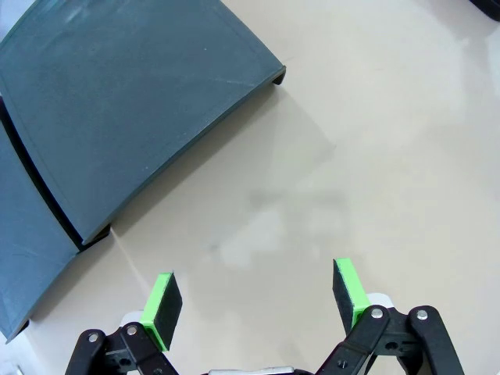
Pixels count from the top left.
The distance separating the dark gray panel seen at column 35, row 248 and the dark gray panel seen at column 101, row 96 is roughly 6 in.
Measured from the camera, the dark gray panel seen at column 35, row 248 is 8 in away.
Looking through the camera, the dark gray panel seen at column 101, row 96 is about 8 in away.
